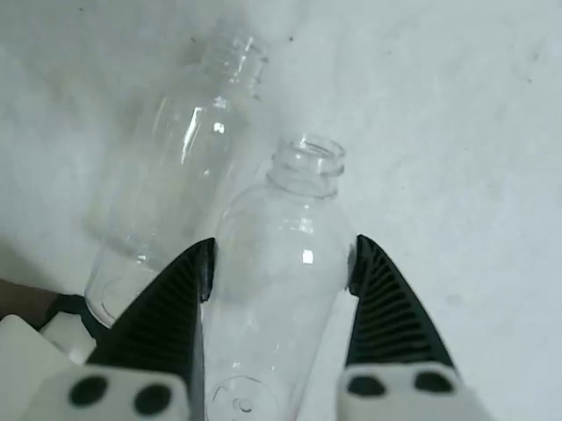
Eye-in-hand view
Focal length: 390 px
Prompt: how far away is pixel (229, 200) from the camera in this shot
Report lengths in inches. Return JSON.
Response: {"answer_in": 6.9}

Prompt: At what distance from the camera does pixel (491, 186) appear? Report lengths in inches. Return JSON.
Response: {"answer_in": 7.2}

Prompt: Is the gap between the camera and pixel (363, 323) smaller than 3 inches? Return JSON.
Response: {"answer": false}

Prompt: Less than 13 inches from the camera: is that where pixel (480, 118) is? Return JSON.
Response: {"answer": true}

Prompt: Is pixel (382, 102) nearer than 11 inches to the camera or not? Return JSON.
Response: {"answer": true}

Prompt: What's the distance to pixel (152, 36) from the camera position? Report lengths in inches. Return JSON.
Response: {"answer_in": 5.9}

Prompt: what is distance of pixel (138, 387) to the camera
Report lengths in inches. Return JSON.
Response: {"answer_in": 2.8}

